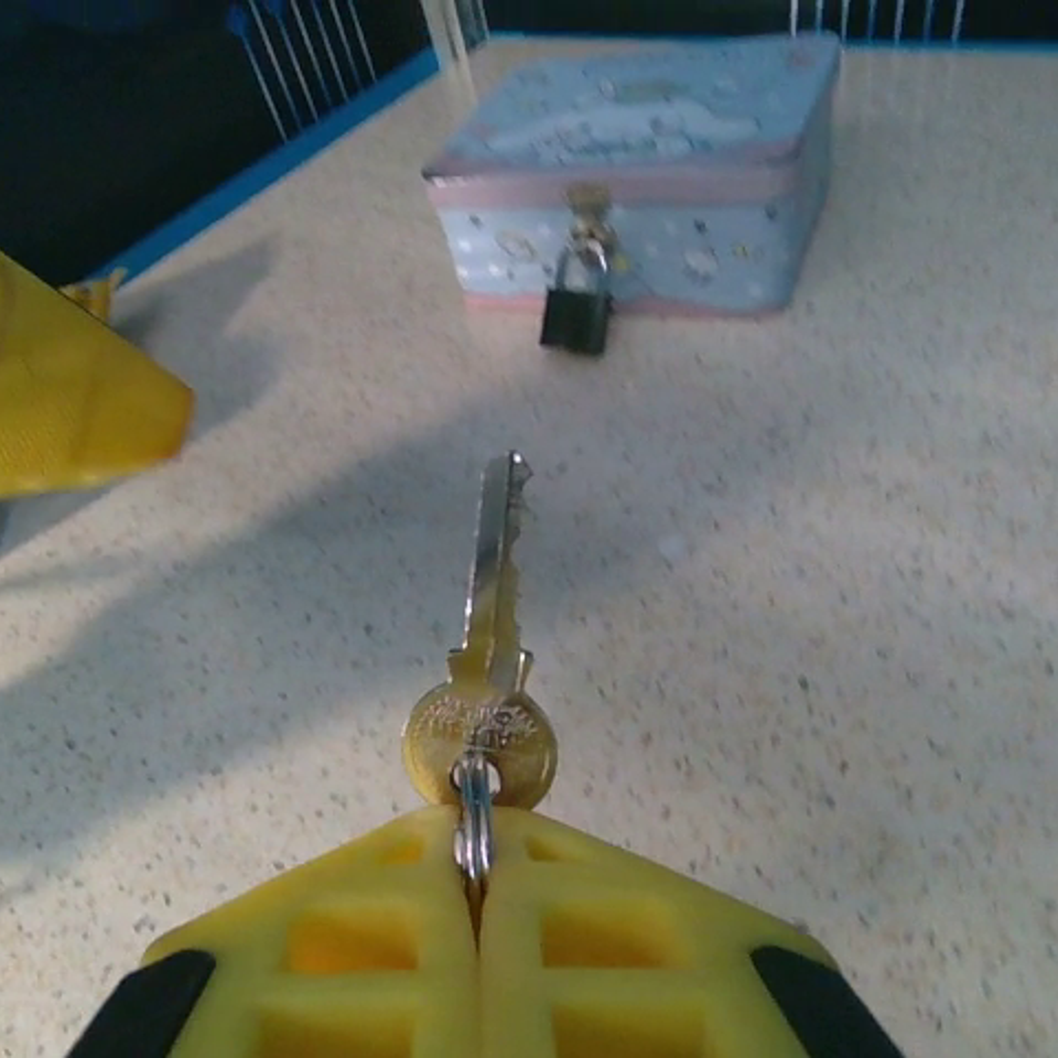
In a depth image where larger numbers mean farther from the camera, which would have the larger value, the padlock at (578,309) or the key at (486,710)?
The padlock
If a depth map placed the key at (486,710) at the distance where the padlock really is, would the mapped distance for the key at (486,710) be too low or too high?
Too high
